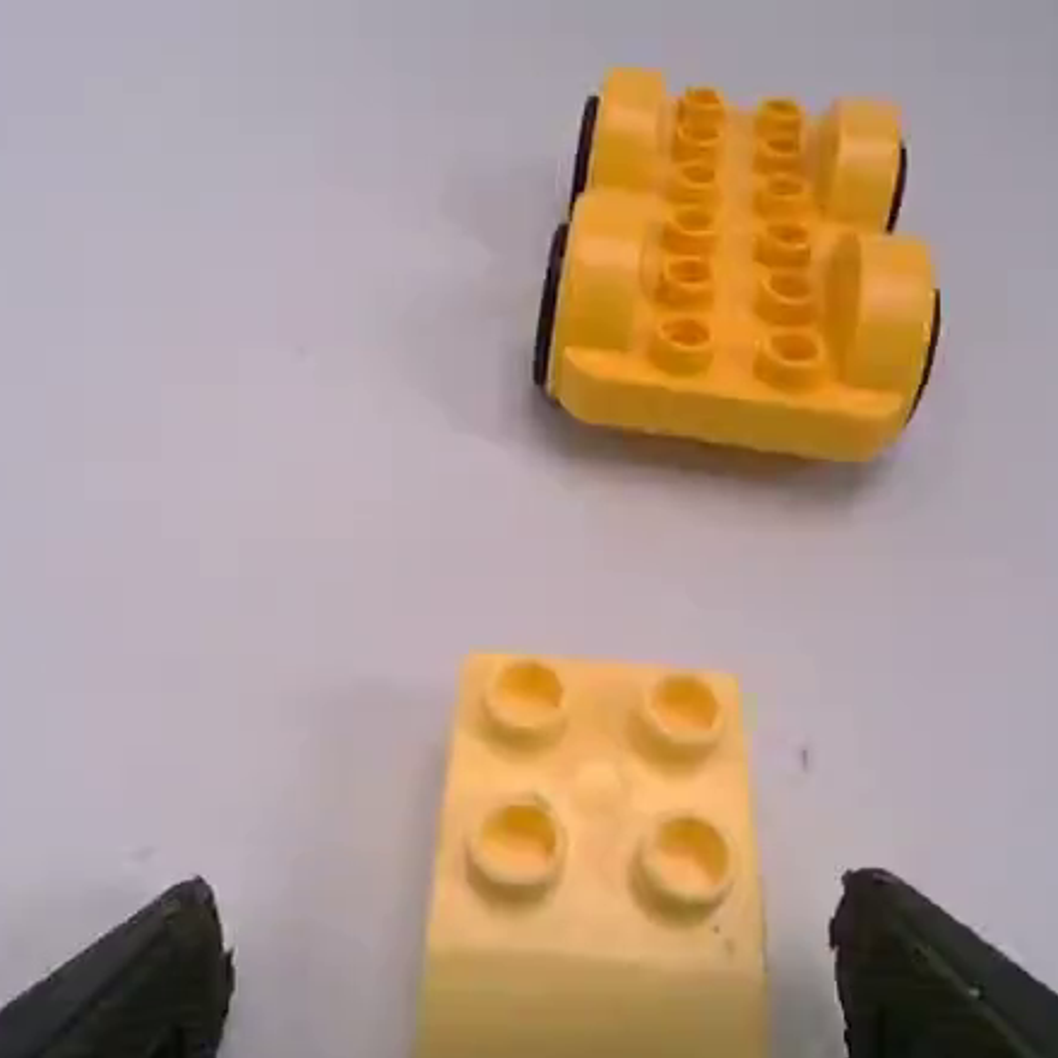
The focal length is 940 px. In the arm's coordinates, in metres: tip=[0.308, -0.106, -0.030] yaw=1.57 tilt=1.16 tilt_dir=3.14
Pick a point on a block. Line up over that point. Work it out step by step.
Block: at (602, 780)
Where the gripper would land: (532, 926)
Offset right in the image ≈ 0.006 m
Offset up in the image ≈ 0.007 m
Image right, in the arm's axes = (cos(yaw), sin(yaw)) = (cos(1.57), sin(1.57)) = (0.001, 1.000)
Image up, in the arm's axes = (-sin(yaw), cos(yaw)) = (-1.000, 0.001)
Move = offset right × image right + offset up × image up = 0.006 × (0.001, 1.000) + 0.007 × (-1.000, 0.001) = (-0.007, 0.006) m
New position = tip + move = (0.308, -0.106) + (-0.007, 0.006) = (0.301, -0.100) m
Distance to move = √((-0.007)² + 0.006²) = 0.009 m
Lined up already (within 0.02 m)? 0.009 < 0.02, so yes
